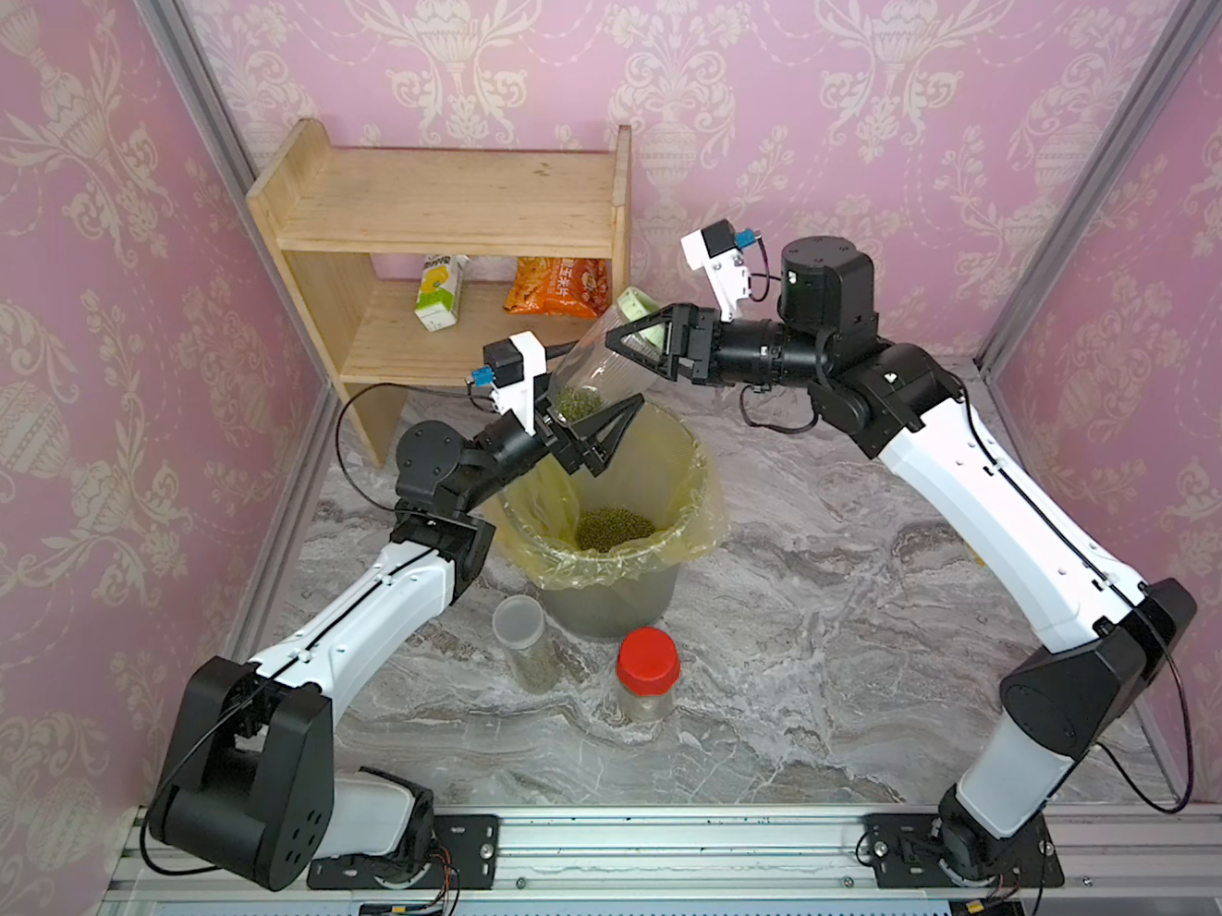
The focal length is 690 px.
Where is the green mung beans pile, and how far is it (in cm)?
(597, 530), 97.2 cm
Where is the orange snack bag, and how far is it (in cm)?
(538, 286), 97.2 cm
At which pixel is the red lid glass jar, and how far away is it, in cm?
(649, 661), 76.1 cm
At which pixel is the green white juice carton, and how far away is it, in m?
(441, 276), 0.971 m
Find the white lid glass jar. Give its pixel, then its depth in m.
(519, 621), 0.742 m
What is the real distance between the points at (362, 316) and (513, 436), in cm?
47.1
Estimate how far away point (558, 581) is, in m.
0.682
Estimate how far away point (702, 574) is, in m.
0.970
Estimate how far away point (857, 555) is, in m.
0.988
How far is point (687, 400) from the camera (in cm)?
118.2
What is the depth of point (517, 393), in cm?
61.0
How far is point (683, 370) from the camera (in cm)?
68.3
